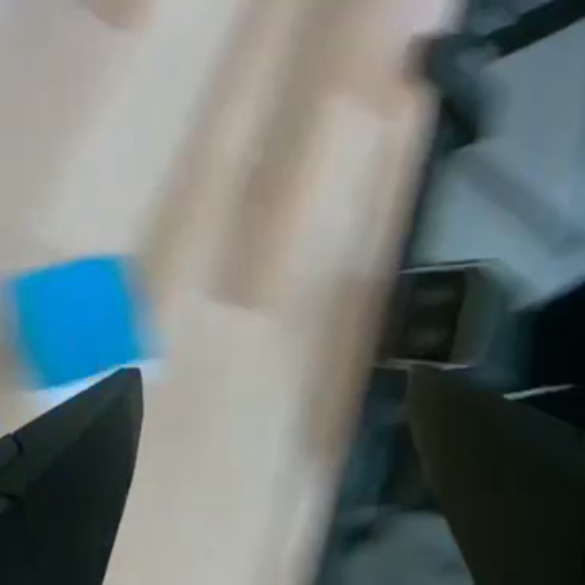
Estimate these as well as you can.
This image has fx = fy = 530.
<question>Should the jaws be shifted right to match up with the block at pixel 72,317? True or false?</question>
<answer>False</answer>
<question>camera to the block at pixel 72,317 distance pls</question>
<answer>15 cm</answer>
